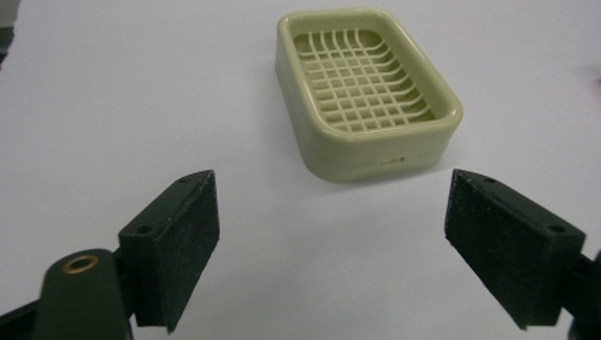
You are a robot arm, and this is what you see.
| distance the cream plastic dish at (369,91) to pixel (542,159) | 0.115 metres. |
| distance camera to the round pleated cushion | Not visible. |
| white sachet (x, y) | Not in the image. |
